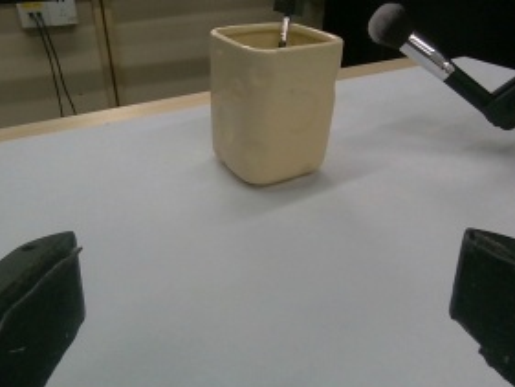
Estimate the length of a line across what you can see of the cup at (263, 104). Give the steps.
True span ~ 9.5 cm
Endpoints: (211, 104), (332, 104)
Span in pixels = 332 - 211 = 121 px
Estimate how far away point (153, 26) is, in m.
1.459
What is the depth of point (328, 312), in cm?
22.3
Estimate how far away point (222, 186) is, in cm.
33.1
